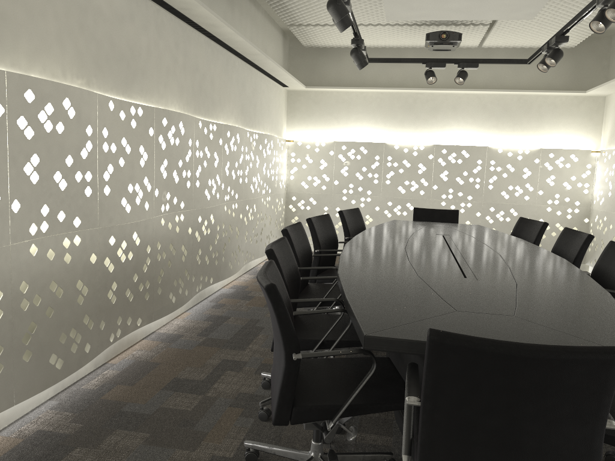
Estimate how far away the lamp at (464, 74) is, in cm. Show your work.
Edges: (476, 62), (457, 84)
Physical span: about 26.0 cm
Span in the image = sqrt((476 - 457)^2 + (84 - 62)^2) = 29 px
Focal length: about 530 px
Depth = focal length * physical span / span in the image = 530 * 26.0 / 29 = 475.2 cm
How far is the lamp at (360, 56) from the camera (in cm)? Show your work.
Edges: (352, 48), (365, 66)
Physical span: about 17.9 cm
Span in the image = sqrt((365 - 352)^2 + (66 - 48)^2) = 22 px
Depth = focal length * physical span / span in the image = 530 * 17.9 / 22 = 431.2 cm
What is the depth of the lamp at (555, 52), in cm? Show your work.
Edges: (561, 34), (550, 66)
Physical span: about 23.8 cm
Span in the image = sqrt((561 - 550)^2 + (66 - 34)^2) = 34 px
Depth = focal length * physical span / span in the image = 530 * 23.8 / 34 = 371.0 cm
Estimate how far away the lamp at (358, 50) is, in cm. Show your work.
Edges: (355, 36), (361, 69)
Physical span: about 25.5 cm
Span in the image = sqrt((361 - 355)^2 + (69 - 36)^2) = 34 px
Depth = focal length * physical span / span in the image = 530 * 25.5 / 34 = 397.5 cm
